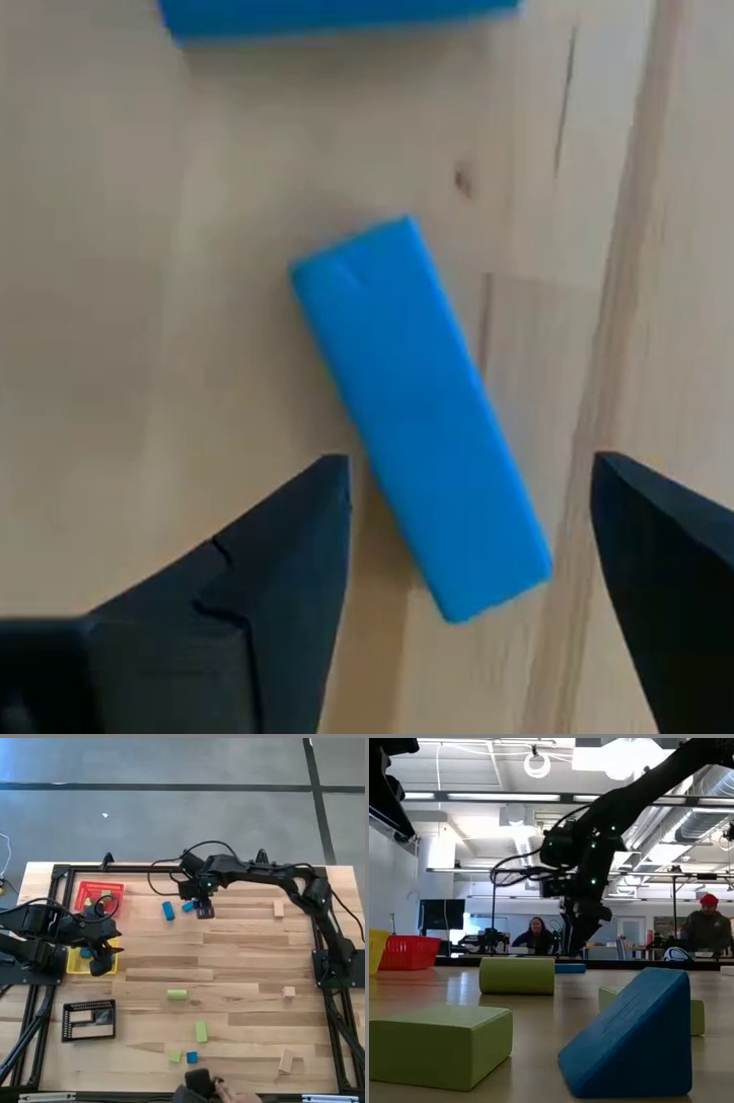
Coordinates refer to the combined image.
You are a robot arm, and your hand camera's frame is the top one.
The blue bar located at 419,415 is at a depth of 0.124 m.
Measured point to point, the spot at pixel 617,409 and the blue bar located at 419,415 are 0.049 m apart.
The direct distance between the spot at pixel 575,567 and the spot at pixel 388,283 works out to 0.078 m.
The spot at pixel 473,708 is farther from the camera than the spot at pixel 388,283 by 0.025 m.
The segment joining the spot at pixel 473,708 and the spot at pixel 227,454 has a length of 0.078 m.
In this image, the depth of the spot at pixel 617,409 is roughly 0.144 m.
